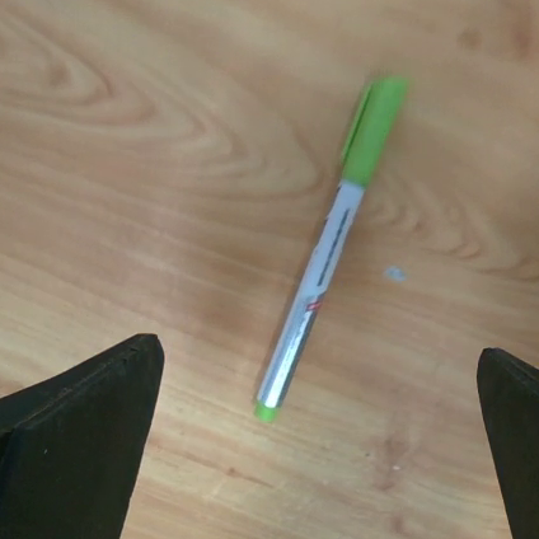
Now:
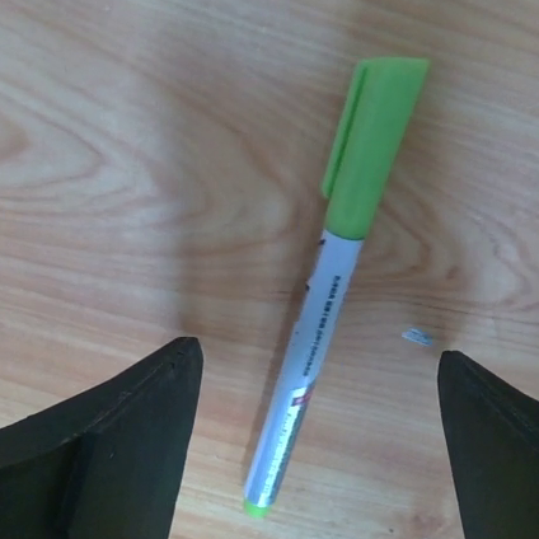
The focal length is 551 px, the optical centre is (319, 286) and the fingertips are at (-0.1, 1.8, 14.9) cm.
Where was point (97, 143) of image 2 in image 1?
[200, 118]
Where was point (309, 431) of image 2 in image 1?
[311, 349]
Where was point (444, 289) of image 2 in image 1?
[412, 239]
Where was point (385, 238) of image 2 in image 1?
[377, 197]
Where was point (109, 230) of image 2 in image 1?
[195, 177]
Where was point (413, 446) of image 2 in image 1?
[387, 370]
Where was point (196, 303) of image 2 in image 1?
[244, 235]
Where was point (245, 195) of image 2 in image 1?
[290, 161]
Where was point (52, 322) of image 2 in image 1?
[136, 243]
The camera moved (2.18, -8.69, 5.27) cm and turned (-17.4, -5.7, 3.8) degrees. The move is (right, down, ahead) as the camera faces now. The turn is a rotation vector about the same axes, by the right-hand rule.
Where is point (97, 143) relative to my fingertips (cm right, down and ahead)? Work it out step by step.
In image 1: (200, 118)
Lens distortion: small
With the camera's turn undone = (200, 118) rotated by (17.4, 5.7, -3.8) degrees = (225, -77)
Shift in y = -77 − 143 = -220 px
Pixels from centre = -77 − 286 = -363 px
Depth = (focal length × move down − pixels from centre × move ahead) / shift = (551 × (-8.69) − (-363) × 5.27) / (-220) = (-4788.19 − (-1913.01)) / (-220) = -2875.18 / (-220) = 13.1 cm
Right of the camera = (x − centre x) × depth / focal length = (97 − 319) × 13.1 / 551 = -5.3 cm
Down from the camera = (y − centre y) × depth / focal length = (143 − 286) × 13.1 / 551 = -3.4 cm
From the fingertips = (right, down, depth) − fingertips = (-5.3, -3.4, 13.1) − (-0.1, 1.8, 14.9) = (-5.2, -5.2, -1.8) cm
Would the fingertips close on that exact spot? no
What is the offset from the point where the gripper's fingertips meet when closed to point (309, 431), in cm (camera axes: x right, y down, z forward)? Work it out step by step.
In image 1: (311, 349)
Lens distortion: small
With the camera's turn undone = (311, 349) rotated by (17.4, 5.7, -3.8) degrees = (365, 179)
Shift in y = 179 − 431 = -252 px
Pixels from centre = 179 − 286 = -107 px
Depth = (focal length × move down − pixels from centre × move ahead) / shift = (551 × (-8.69) − (-107) × 5.27) / (-252) = (-4788.19 − (-563.89)) / (-252) = -4224.3 / (-252) = 16.8 cm
Right of the camera = (x − centre x) × depth / focal length = (309 − 319) × 16.8 / 551 = -0.3 cm
Down from the camera = (y − centre y) × depth / focal length = (431 − 286) × 16.8 / 551 = 4.4 cm
From the fingertips = (right, down, depth) − fingertips = (-0.3, 4.4, 16.8) − (-0.1, 1.8, 14.9) = (-0.2, 2.6, 1.9) cm
Would the fingertips close on that exact spot? no
